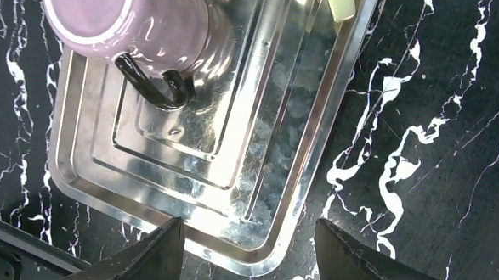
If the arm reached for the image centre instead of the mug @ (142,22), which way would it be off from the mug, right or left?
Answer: right
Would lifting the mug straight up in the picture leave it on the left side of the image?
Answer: yes
